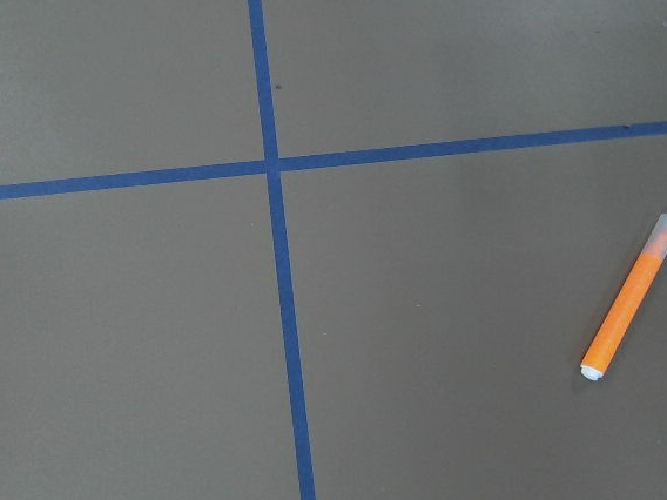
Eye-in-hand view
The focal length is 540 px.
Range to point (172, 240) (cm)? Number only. 38.6
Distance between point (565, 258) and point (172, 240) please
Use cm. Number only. 28.6
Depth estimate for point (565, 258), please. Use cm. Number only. 40.4
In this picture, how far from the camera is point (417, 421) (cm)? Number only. 38.3
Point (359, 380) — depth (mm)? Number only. 384
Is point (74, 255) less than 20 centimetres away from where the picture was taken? nope
